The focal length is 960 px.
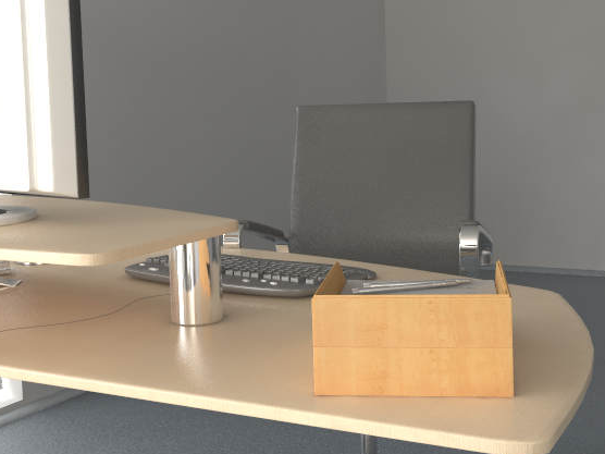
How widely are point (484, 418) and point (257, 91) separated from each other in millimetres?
3740

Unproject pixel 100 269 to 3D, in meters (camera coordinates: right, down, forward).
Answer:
(-0.42, 0.09, 2.00)

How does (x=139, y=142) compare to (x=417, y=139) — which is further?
(x=139, y=142)

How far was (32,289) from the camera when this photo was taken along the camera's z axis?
182 centimetres

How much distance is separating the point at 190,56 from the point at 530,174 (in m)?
2.33

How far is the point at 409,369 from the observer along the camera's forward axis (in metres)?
1.11

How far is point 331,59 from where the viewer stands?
17.4 ft

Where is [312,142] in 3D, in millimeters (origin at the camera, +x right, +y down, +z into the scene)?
(28, -228, 2584)

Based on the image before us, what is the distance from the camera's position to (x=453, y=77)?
5.72 metres

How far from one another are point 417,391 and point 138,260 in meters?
1.10

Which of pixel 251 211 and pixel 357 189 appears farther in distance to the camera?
pixel 251 211

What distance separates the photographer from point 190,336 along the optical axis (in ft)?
4.66

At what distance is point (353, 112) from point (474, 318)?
153 cm

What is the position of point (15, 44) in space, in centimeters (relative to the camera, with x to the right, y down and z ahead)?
(-43, -27, 142)

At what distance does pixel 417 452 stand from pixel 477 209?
3.02 metres

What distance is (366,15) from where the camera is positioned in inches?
223

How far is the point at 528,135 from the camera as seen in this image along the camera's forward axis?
5543 mm

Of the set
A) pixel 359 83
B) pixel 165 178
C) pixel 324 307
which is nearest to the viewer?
pixel 324 307

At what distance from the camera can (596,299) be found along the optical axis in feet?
15.9

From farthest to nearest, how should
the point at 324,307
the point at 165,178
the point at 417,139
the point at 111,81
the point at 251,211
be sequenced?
the point at 251,211 → the point at 165,178 → the point at 111,81 → the point at 417,139 → the point at 324,307

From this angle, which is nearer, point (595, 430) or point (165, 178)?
point (595, 430)

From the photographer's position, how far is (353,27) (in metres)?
5.51

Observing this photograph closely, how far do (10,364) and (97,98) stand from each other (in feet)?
8.15
